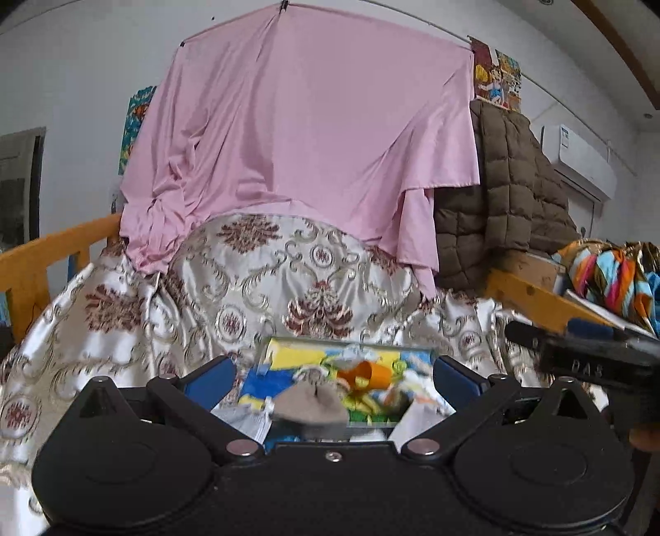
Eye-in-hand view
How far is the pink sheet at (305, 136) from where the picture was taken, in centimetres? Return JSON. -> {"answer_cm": 104.1}
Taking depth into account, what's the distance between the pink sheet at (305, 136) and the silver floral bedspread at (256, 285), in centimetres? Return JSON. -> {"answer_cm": 67.0}
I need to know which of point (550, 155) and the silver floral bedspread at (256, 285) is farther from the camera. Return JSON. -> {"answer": "point (550, 155)"}
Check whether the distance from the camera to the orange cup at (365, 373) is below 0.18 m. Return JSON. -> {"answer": false}
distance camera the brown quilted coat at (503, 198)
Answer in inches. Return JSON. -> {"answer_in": 30.2}
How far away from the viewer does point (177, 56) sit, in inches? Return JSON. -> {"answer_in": 32.8}
